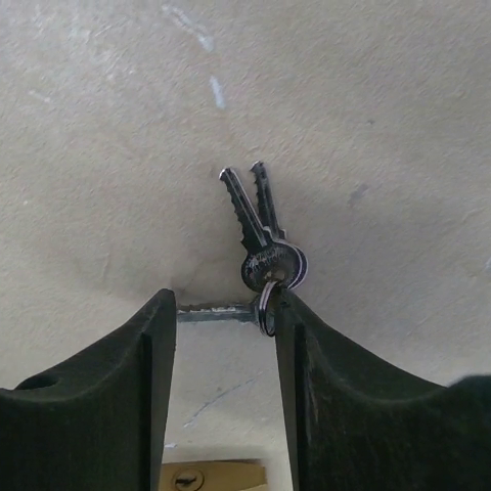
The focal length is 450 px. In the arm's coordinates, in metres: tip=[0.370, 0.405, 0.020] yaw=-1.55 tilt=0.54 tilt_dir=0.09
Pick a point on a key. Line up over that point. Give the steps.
Key: at (274, 258)
Spot straight below the gripper: (226, 292)
Error right in the image: about 0.015 m
Error up in the image: about 0.014 m
Image right, in the arm's axes = (cos(yaw), sin(yaw)) = (cos(-1.55), sin(-1.55)) = (0.021, -1.000)
Image up, in the arm's axes = (-sin(yaw), cos(yaw)) = (1.000, 0.021)
Move = error right * image right + error up * image up = 0.015 * (0.021, -1.000) + 0.014 * (1.000, 0.021) = (0.014, -0.015) m
Goal = tip + move = (0.370, 0.405) + (0.014, -0.015) = (0.384, 0.390) m
Length of the move = sqrt(0.014^2 + (-0.015)^2) = 0.021 m
Lined up before moving (within 0.02 m)? 0.021 >= 0.02, so no
